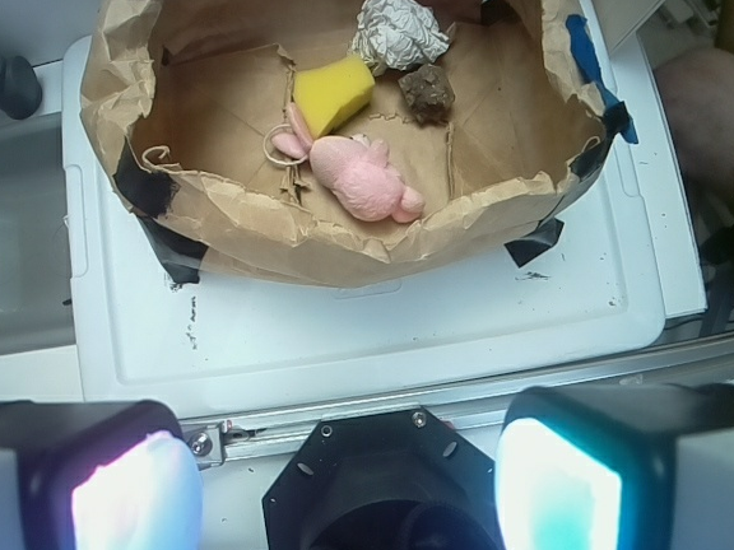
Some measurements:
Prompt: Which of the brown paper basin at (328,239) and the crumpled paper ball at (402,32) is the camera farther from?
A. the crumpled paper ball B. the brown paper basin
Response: A. the crumpled paper ball

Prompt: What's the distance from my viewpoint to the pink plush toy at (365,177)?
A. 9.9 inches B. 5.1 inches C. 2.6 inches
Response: A. 9.9 inches

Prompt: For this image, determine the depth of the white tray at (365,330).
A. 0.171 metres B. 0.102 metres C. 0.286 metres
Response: C. 0.286 metres

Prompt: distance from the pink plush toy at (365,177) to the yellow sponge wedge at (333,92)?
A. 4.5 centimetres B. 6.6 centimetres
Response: B. 6.6 centimetres

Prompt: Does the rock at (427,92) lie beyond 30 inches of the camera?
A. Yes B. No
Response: B. No

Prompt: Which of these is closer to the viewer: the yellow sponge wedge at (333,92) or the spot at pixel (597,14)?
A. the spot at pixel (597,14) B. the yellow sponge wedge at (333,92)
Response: B. the yellow sponge wedge at (333,92)

